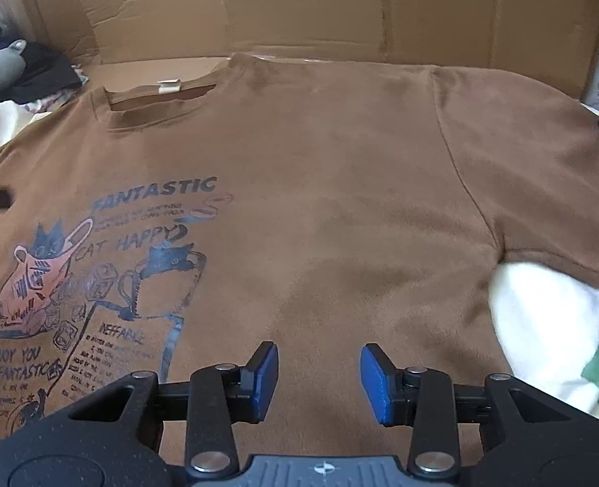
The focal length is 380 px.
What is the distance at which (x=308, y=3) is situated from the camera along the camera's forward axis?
0.345m

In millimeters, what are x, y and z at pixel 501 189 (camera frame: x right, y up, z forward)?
(131, 37, 222)

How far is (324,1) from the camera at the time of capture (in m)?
0.336

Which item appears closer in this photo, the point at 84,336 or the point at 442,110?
the point at 84,336

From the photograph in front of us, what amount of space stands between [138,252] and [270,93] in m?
0.189

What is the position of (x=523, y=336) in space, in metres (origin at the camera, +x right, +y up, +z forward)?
(0.118, -0.049, 0.171)

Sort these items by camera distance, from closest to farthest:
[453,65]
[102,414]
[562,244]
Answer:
[102,414], [562,244], [453,65]

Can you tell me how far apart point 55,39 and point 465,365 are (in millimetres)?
756

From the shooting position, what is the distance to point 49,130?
35.6 cm

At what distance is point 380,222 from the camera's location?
22.3 cm

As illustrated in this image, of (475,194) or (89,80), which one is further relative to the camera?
(89,80)

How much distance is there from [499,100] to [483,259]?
161 mm

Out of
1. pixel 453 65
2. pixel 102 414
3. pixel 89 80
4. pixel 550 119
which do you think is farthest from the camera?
pixel 89 80

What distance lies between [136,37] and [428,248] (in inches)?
20.15

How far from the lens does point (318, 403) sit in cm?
16.7

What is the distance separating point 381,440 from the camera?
0.152 m

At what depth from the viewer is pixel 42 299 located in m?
0.225

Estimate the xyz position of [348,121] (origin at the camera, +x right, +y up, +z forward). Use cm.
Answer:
(3.7, 9.6, 28.5)

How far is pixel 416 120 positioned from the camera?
0.274 m

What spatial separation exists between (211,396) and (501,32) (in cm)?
37.6

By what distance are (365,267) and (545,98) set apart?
224 mm

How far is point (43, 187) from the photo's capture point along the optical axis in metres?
0.303

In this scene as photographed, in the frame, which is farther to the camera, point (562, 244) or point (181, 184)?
point (181, 184)
